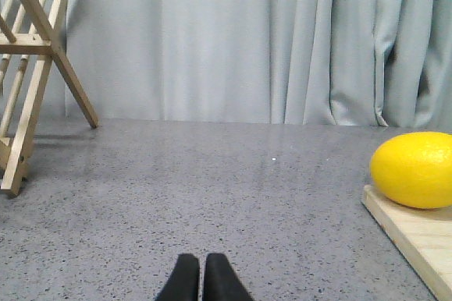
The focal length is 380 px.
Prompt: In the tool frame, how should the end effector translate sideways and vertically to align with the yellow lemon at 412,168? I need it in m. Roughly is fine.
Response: 0.17 right; 0.04 down

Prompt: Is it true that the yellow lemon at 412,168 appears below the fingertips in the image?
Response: no

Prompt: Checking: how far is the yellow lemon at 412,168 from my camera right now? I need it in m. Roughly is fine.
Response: 0.31

